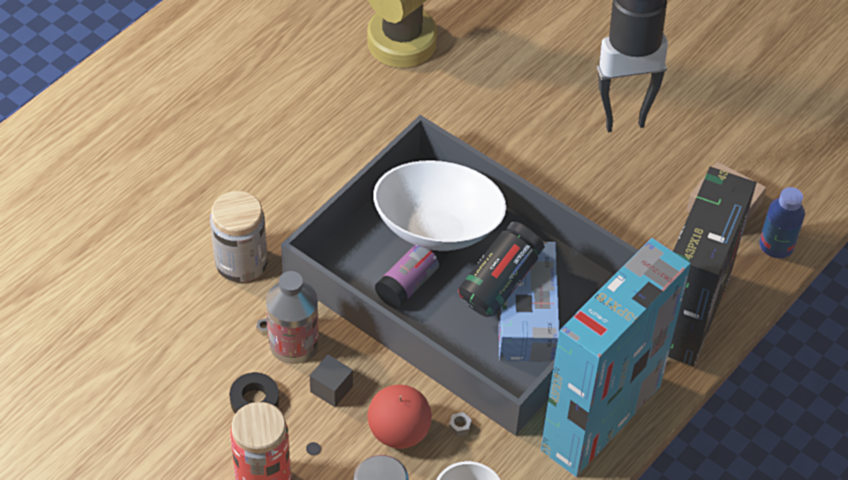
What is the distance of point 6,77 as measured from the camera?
147.12 inches

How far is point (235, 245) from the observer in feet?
7.87

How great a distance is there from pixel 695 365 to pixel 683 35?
0.61m

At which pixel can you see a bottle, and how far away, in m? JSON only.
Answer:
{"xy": [783, 224], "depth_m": 2.463}

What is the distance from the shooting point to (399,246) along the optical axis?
2.51 m

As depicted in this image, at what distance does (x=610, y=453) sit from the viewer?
2.33 meters

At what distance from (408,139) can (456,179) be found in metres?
0.10

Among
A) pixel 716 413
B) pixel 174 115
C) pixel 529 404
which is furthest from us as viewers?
pixel 716 413

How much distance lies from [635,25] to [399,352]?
0.53 meters

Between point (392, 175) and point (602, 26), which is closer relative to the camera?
point (392, 175)

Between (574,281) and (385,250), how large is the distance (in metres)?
0.27

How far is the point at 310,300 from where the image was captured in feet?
7.62

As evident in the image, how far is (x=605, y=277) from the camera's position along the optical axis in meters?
2.49

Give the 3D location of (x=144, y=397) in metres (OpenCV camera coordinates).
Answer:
(-0.366, 0.206, 2.357)

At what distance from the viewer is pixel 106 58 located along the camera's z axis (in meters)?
2.71

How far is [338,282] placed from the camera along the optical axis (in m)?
2.38

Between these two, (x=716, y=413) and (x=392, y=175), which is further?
(x=716, y=413)

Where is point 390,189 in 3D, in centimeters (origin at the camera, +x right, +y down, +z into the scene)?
(-4.6, -7.0, 248.7)
